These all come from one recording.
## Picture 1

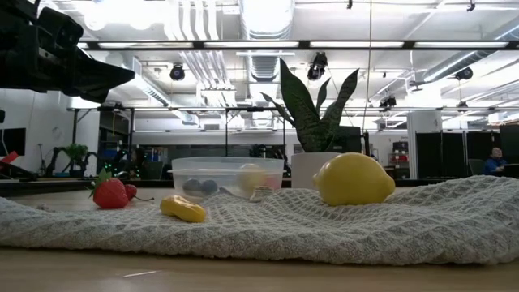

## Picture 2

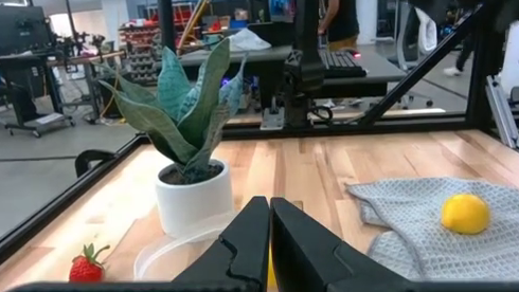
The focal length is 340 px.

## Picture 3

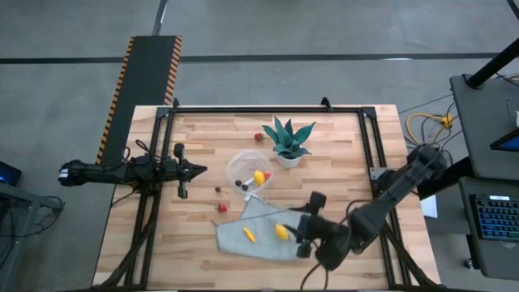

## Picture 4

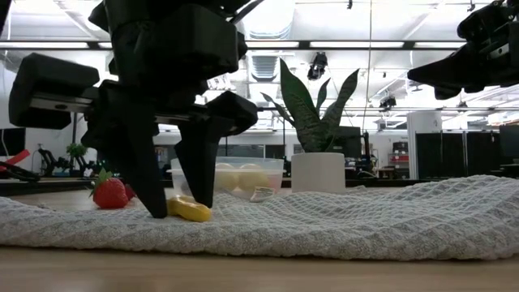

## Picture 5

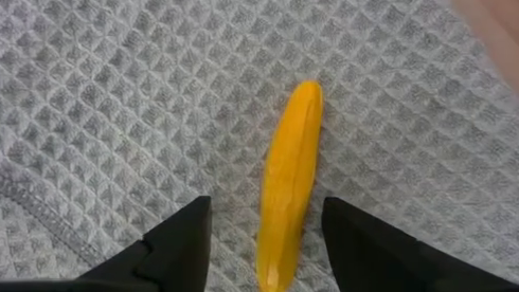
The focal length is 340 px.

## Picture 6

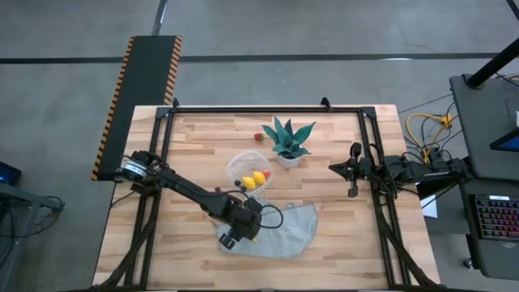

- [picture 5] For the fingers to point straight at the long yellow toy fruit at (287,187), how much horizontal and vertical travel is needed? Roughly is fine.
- Right: 0.01 metres, then up: 0.01 metres
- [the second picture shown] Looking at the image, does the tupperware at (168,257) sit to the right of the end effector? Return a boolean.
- False
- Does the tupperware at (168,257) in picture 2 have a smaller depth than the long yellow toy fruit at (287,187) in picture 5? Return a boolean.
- False
